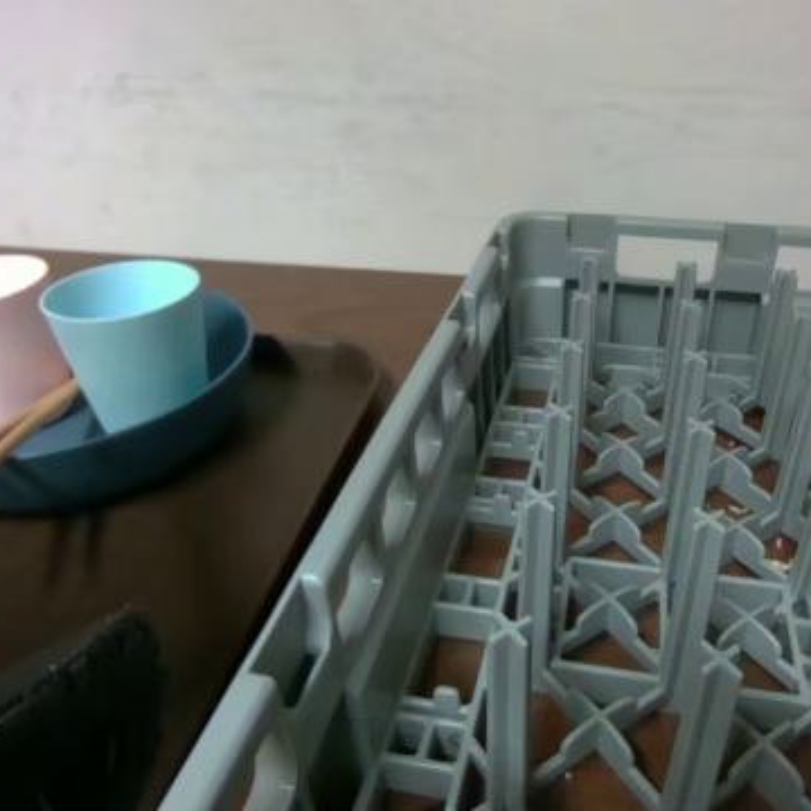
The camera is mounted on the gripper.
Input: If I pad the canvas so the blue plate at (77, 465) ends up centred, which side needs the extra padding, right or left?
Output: left
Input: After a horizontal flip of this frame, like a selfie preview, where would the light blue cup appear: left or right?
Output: right
